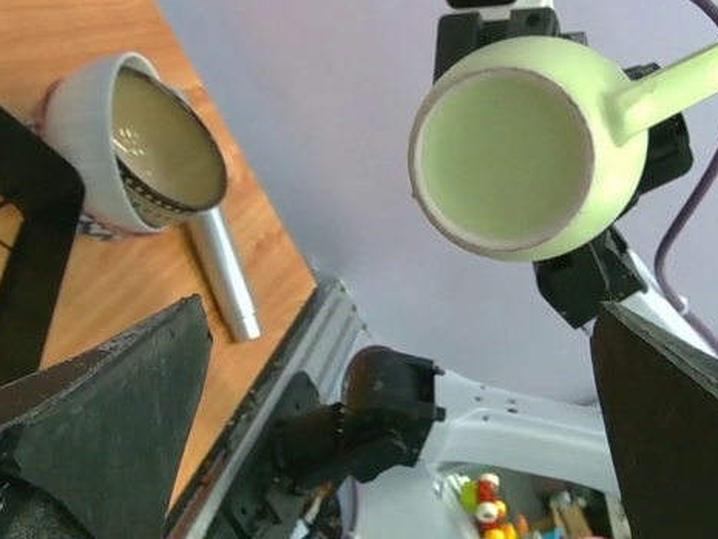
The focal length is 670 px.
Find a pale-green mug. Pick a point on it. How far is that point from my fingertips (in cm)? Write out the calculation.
Where the fingertips would meet: at (399, 315), depth: about 14.9 cm
Pale-green mug: at (527, 149), depth: about 19.3 cm
Forward = object depth - fingertip depth = 19.3 - 14.9 = 4.4 cm
Right of the fingertips: about 3.7 cm
Down from the fingertips: about -4.3 cm
Total distance = sqrt(forward^2 + right^2 + down^2) = sqrt(4.4^2 + 3.7^2 + (-4.3)^2) = 7.2 cm
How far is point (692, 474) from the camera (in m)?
0.099
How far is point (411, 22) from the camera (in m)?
0.747
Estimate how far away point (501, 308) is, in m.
0.856
